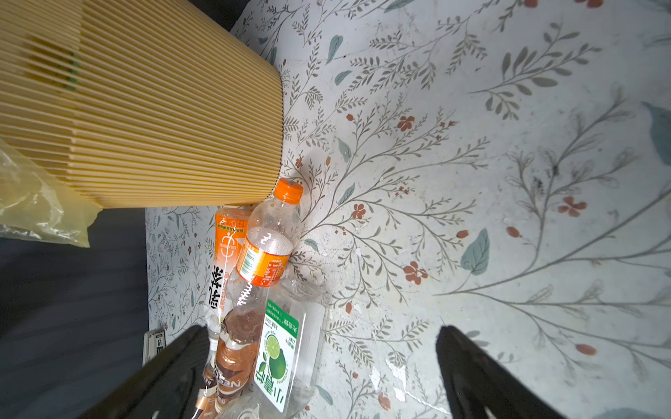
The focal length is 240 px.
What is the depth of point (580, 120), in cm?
14.6
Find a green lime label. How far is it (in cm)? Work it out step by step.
Pixel: (273, 360)
Edges: (268, 399), (283, 310)
Size in pixels = √((283 − 268)² + (399 − 310)²) = 90 px
Physical size ≈ 9.2 cm
Depth = focal length × physical size ÷ size in pixels = 240 × 9.2 ÷ 90 = 24.5 cm
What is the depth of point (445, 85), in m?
0.20
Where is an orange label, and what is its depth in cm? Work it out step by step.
Pixel: (259, 266)
Edges: (238, 258), (281, 273)
Size in pixels = √((281 − 238)² + (273 − 258)²) = 46 px
Physical size ≈ 5.1 cm
Depth = focal length × physical size ÷ size in pixels = 240 × 5.1 ÷ 46 = 26.6 cm
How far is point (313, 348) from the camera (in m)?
0.27
